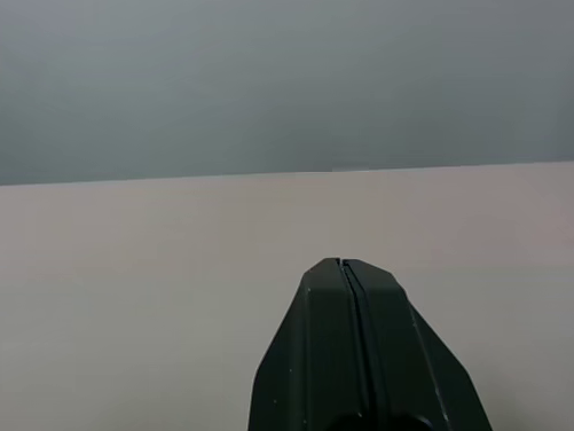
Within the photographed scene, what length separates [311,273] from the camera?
82 mm

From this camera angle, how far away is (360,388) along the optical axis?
0.060 meters

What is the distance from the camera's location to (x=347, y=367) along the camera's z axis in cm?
6.1

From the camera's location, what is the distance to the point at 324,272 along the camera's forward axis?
0.270ft
